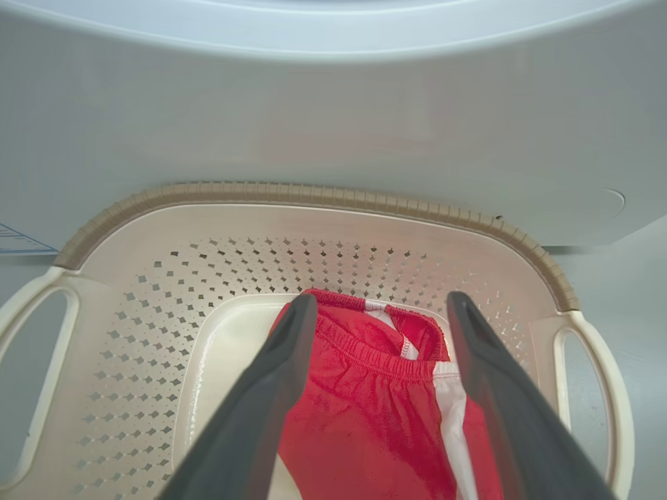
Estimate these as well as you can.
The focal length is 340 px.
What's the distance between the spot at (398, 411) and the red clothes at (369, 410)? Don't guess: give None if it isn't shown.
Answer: about 1.9 centimetres
